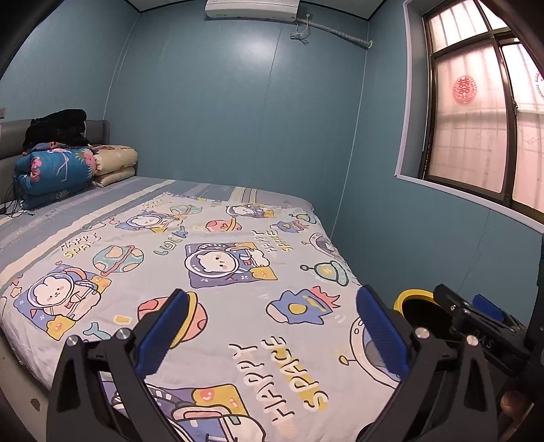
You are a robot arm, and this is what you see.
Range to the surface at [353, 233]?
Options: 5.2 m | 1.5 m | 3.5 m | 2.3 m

1.5 m

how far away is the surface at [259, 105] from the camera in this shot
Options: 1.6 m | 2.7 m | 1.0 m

1.6 m

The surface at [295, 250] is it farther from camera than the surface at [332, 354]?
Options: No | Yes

Yes

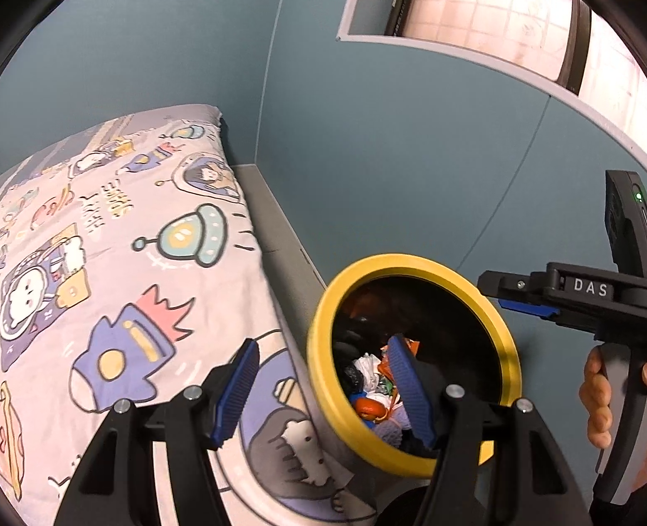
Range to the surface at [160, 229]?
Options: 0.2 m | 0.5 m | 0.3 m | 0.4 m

0.4 m

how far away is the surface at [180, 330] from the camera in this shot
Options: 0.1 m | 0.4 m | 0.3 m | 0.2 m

0.3 m

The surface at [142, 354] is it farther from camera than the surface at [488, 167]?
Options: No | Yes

No

